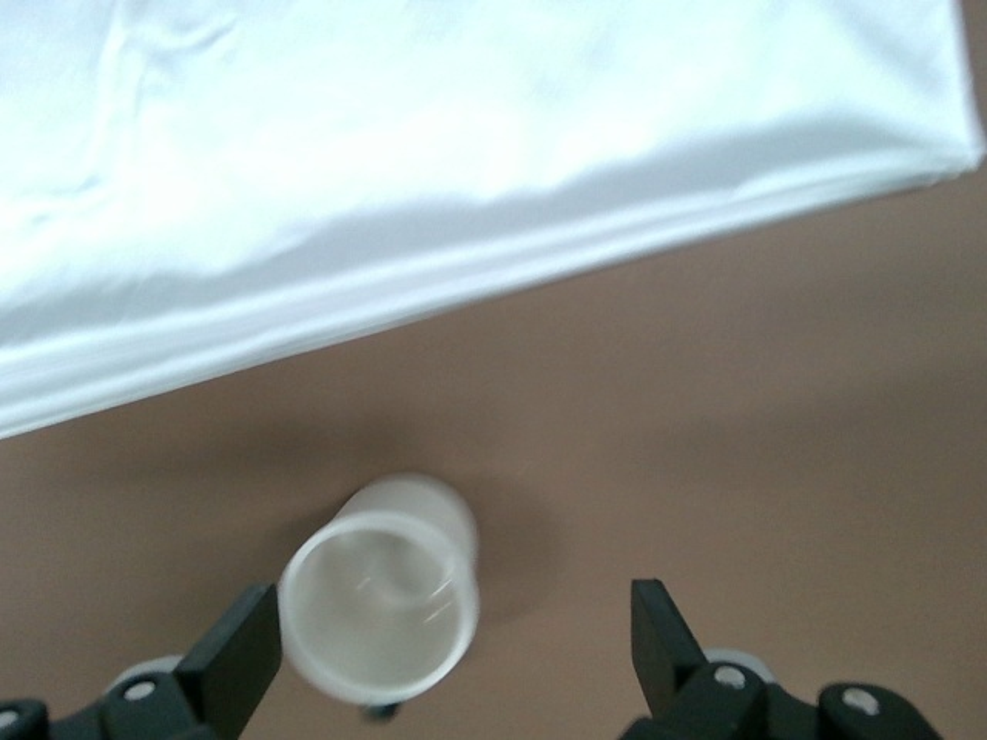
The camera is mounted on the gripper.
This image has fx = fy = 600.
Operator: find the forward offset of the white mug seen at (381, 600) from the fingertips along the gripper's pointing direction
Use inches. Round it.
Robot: Roughly 7 in
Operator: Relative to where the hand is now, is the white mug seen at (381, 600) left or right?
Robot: Left
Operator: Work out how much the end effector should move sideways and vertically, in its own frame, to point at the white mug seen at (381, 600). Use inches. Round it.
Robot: 2 in to the left, then 4 in down
